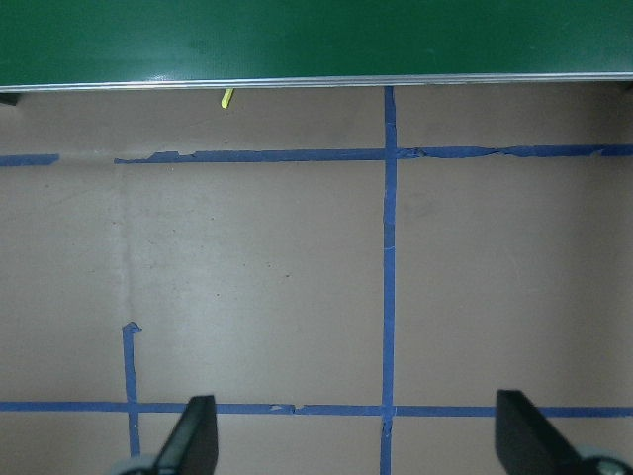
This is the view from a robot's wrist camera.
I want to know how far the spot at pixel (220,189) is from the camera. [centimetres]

The spot at pixel (220,189) sits about 42.2cm away.

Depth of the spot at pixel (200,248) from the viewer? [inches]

It's roughly 16.9in from the lens.

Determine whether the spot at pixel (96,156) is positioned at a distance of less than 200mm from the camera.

Nope

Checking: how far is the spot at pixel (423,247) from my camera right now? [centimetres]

Looks like 42.0cm.

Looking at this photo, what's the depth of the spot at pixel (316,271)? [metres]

0.427m, roughly.

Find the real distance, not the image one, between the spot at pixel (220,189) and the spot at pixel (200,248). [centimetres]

Looks like 5.9cm.

